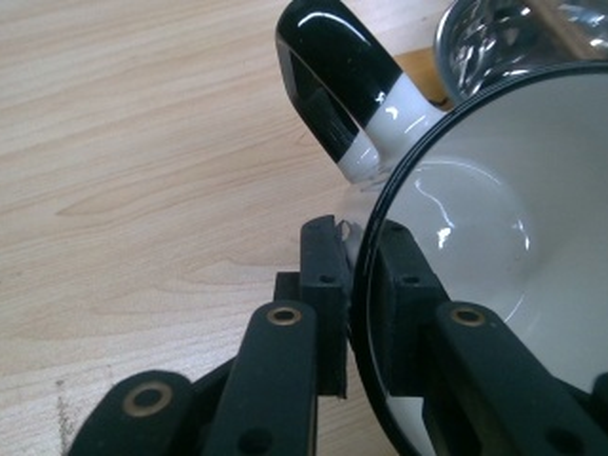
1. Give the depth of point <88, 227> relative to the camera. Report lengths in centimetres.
About 20.2 cm from the camera.
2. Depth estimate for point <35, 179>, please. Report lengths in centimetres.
21.3 cm.
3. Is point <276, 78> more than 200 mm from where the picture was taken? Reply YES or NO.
YES
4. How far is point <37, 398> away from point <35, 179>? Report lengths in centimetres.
Best guess: 10.9 cm.
